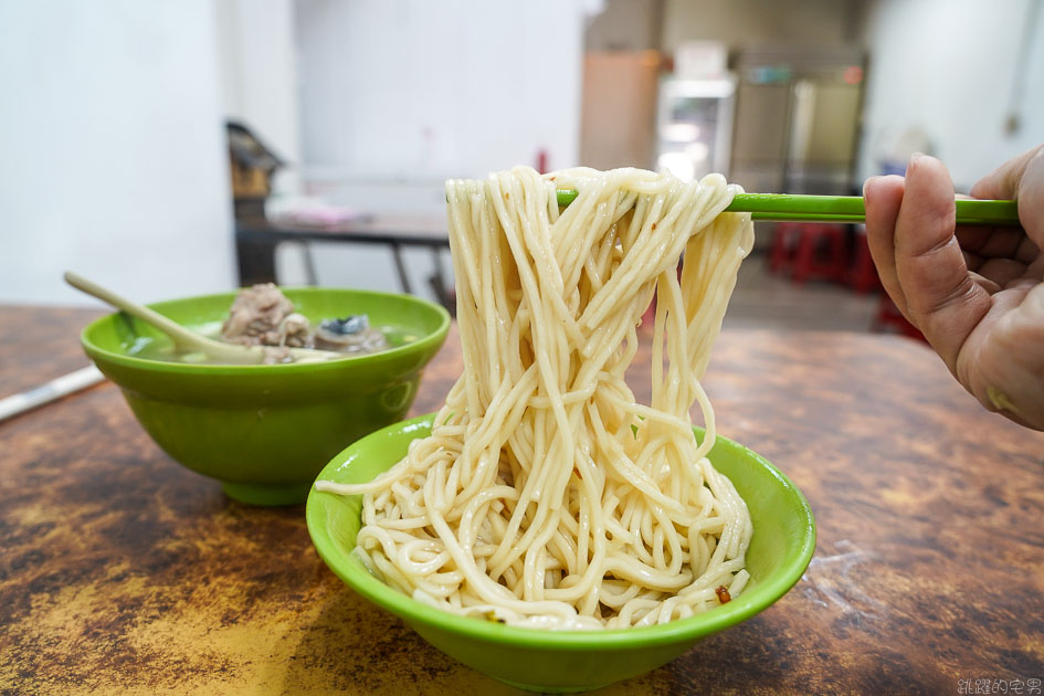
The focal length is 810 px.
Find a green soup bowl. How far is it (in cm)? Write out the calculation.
Position in the image: (266, 400)
Opposite edges: (127, 400), (419, 377)
Size in pixels = √((419 - 127)² + (400 - 377)²) = 293 px
True size ≈ 14.1 cm
Depth = focal length × true size / size in pixels = 810 × 14.1 / 293 = 39.0 cm
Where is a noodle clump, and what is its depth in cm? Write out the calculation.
Position in the image: (571, 412)
Opposite edges: (525, 624), (624, 170)
Size in pixels = √((624 - 525)² + (624 - 170)²) = 465 px
True size ≈ 19.9 cm
Depth = focal length × true size / size in pixels = 810 × 19.9 / 465 = 34.7 cm
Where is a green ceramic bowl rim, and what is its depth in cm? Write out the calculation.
Position in the image: (561, 639)
Opposite edges: (323, 559), (787, 590)
Size in pixels = √((787 - 323)² + (590 - 559)²) = 465 px
True size ≈ 14.7 cm
Depth = focal length × true size / size in pixels = 810 × 14.7 / 465 = 25.6 cm
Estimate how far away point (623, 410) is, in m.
0.355
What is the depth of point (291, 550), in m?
0.380
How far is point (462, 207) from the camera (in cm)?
35.5
